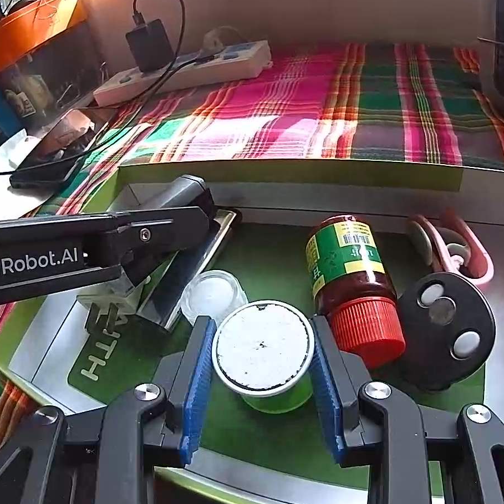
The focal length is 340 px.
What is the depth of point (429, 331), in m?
0.10
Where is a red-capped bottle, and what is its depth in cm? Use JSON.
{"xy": [353, 290], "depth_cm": 11.5}
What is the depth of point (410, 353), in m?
0.11
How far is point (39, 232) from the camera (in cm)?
6.9
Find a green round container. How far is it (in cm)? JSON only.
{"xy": [264, 345], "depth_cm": 10.7}
